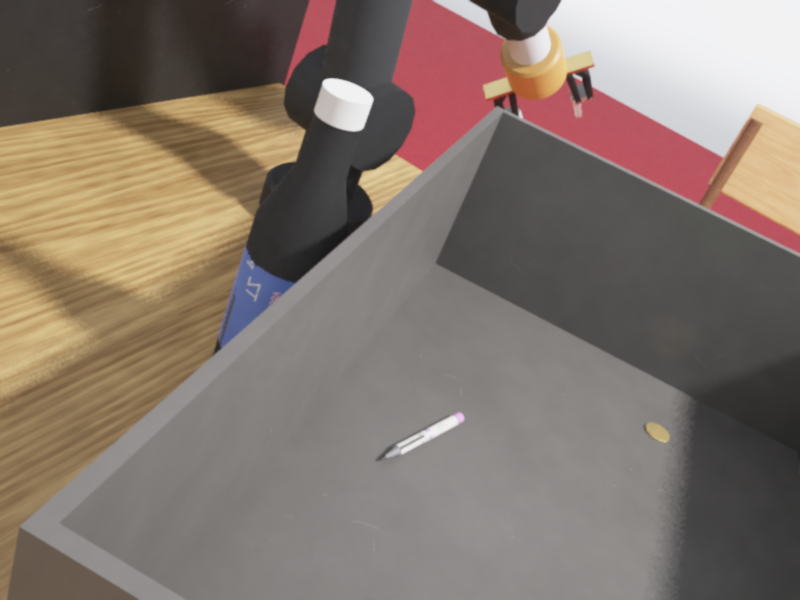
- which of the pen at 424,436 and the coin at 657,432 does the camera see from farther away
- The coin, it's more distant.
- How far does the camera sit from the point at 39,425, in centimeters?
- 51.6 cm, roughly.
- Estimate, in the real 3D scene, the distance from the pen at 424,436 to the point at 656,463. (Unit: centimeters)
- Looks like 21.5 cm.
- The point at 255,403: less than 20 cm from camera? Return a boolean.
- False
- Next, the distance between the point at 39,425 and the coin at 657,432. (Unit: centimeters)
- Estimated: 49.4 cm.
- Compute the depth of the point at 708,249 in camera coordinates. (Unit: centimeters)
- I'd estimate 75.0 cm.
